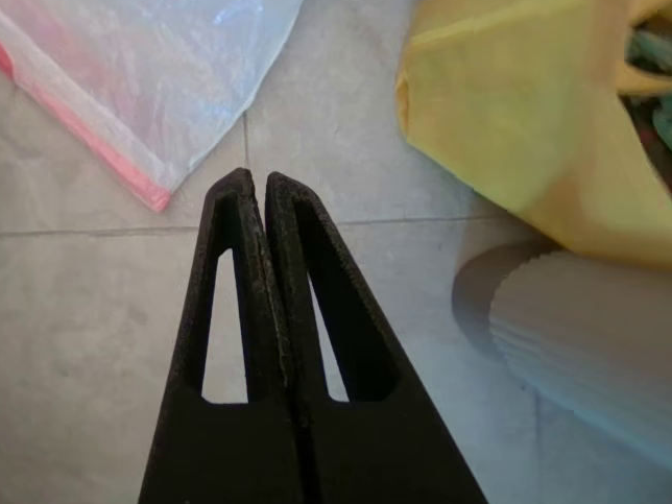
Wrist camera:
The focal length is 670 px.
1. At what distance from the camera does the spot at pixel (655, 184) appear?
Maybe 0.400 m.
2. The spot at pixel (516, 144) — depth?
About 0.587 m.
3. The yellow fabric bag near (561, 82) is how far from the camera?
Roughly 0.523 m.
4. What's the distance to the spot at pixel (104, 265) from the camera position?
Estimated at 0.648 m.
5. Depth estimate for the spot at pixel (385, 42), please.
The camera is 0.681 m from the spot at pixel (385, 42).
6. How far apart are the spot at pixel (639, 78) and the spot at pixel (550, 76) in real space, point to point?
Around 0.122 m.
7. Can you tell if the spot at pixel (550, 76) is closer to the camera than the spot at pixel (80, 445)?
Yes
